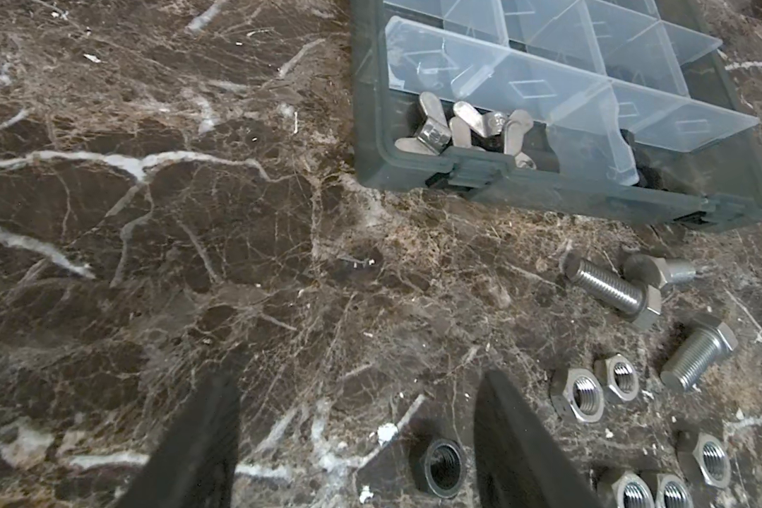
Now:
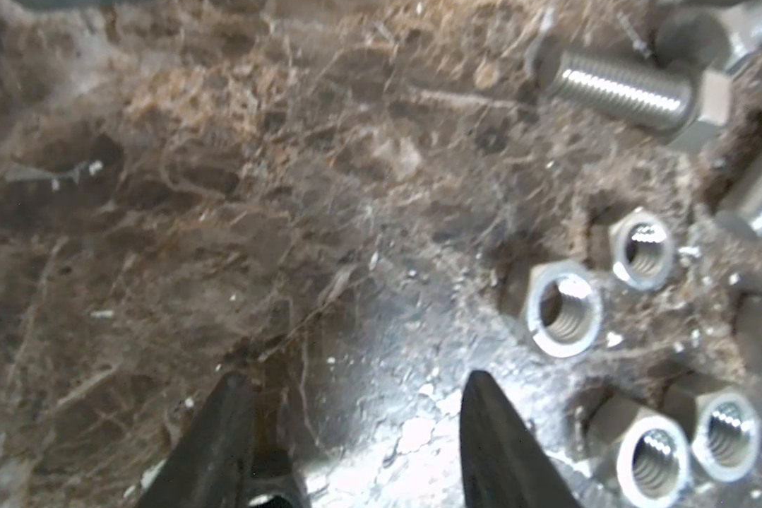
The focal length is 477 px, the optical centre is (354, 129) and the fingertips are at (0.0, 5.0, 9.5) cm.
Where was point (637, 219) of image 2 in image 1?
[618, 359]
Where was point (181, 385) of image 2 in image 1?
[398, 384]
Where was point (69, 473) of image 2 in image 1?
[347, 414]
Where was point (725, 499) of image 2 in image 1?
out of view
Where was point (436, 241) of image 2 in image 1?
[517, 346]
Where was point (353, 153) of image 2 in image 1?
[480, 287]
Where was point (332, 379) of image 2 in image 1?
[467, 406]
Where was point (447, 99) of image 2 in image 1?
[523, 272]
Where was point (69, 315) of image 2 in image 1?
[354, 330]
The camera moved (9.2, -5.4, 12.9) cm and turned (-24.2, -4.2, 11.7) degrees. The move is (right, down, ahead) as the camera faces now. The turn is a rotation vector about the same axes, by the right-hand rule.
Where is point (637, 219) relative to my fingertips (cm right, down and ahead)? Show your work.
Same point in image 1: (618, 359)
Lens distortion: small, but non-square pixels can throw off triangulation
Depth ≈ 14.1 cm
Right of the camera ≈ 8.4 cm
Down from the camera ≈ 2.5 cm
From the fingertips = (right, down, depth) − fingertips = (8.4, 2.5, 14.1) − (0.0, 5.0, 9.5) = (8.4, -2.5, 4.6) cm
If I closed now, would that point be between the fingertips? no
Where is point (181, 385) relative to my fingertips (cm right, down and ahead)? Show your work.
Same point in image 1: (398, 384)
Lens distortion: small
Corrected for the turn = (398, 384) rotated by (24.2, 4.2, -11.7) degrees = (453, 149)
Shift in x = 453 − 181 = 272 px
Pixels from centre = 453 − 354 = 99 px
Depth = (focal length × move right − pixels from centre × move ahead) / shift = (477 × 9.2 − 99 × 12.9) / 272 = (4388.4 − 1277.1) / 272 = 3111.3 / 272 = 11.4 cm
Right of the camera ≈ -4.2 cm
Down from the camera ≈ 5.7 cm
From the fingertips = (right, down, depth) − fingertips = (-4.2, 5.7, 11.4) − (0.0, 5.0, 9.5) = (-4.2, 0.7, 1.9) cm
If I closed now, would that point be between the fingertips? maybe
